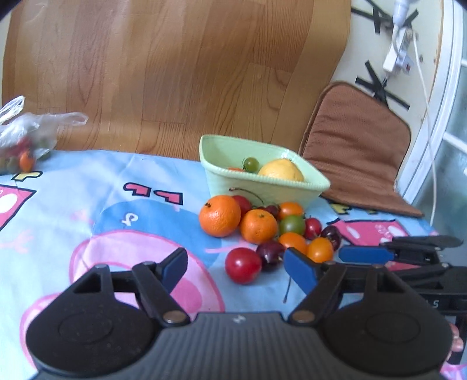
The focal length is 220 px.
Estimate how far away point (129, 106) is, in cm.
33.6
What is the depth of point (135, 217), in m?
0.202
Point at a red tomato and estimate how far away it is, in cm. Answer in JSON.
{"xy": [243, 265], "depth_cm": 16.1}
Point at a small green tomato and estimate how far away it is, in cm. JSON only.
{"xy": [251, 164], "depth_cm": 36.5}
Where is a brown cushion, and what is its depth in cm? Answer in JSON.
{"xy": [353, 146], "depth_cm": 44.9}
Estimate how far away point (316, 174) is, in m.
0.299
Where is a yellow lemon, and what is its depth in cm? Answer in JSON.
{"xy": [281, 170], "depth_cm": 26.1}
